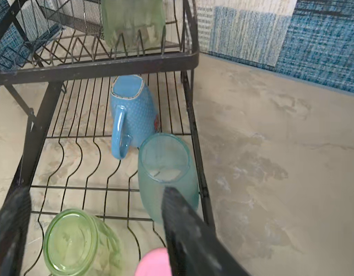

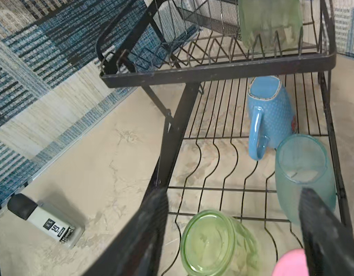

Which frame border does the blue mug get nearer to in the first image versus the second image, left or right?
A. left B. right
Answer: A
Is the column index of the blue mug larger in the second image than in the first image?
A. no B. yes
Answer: B
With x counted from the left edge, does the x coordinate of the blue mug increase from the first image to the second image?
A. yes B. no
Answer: A
